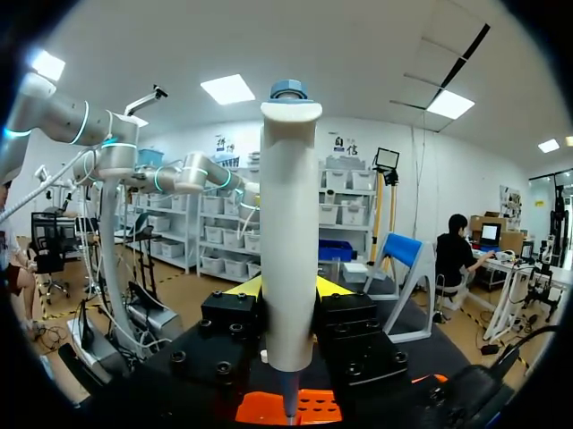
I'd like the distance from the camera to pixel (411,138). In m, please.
2.48m
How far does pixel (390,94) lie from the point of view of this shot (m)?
1.82m
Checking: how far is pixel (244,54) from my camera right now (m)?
1.42m
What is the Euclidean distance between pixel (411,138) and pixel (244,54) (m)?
2.71m
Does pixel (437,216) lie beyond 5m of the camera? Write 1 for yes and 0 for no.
0
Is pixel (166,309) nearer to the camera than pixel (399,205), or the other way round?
pixel (166,309)
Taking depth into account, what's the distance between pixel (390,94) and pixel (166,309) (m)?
3.14m
